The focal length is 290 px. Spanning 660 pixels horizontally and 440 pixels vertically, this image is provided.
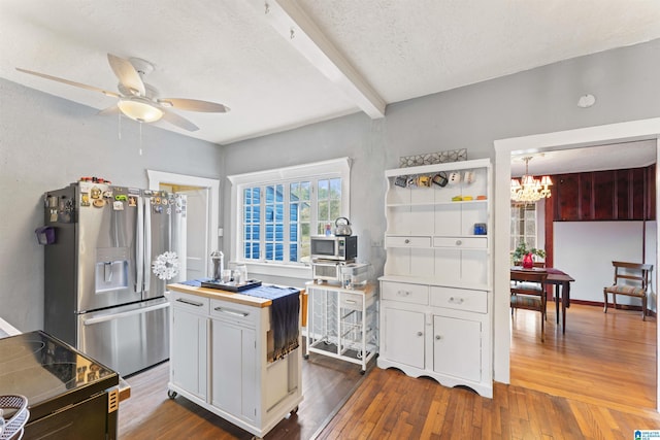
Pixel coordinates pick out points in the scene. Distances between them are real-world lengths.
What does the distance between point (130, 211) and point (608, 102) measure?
4.11 meters

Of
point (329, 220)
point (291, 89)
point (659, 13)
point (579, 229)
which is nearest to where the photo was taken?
point (659, 13)

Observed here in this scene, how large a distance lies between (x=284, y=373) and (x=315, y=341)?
141 cm

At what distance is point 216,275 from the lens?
226cm

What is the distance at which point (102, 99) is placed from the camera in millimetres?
2984

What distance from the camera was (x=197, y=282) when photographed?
91.5 inches

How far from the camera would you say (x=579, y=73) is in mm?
2297

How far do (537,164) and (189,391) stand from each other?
5583 mm

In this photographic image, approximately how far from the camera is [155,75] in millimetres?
2508

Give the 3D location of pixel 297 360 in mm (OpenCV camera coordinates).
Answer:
(-239, 1031, 2141)

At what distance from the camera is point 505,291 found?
253cm

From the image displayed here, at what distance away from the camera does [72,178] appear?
300 cm

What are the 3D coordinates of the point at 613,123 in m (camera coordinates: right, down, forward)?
(2.13, -0.73, 2.20)

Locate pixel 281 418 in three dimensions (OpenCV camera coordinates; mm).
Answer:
(-332, 1350, 1975)

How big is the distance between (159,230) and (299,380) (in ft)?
6.61

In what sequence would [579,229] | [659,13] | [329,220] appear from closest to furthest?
[659,13], [329,220], [579,229]

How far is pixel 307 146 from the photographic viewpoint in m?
3.72

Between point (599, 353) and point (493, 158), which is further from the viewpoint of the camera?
point (599, 353)

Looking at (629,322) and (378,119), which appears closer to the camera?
(378,119)

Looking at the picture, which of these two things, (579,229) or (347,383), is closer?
(347,383)

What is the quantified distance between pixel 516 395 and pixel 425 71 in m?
2.79

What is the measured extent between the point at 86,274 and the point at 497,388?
360 cm

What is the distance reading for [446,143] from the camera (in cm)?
285
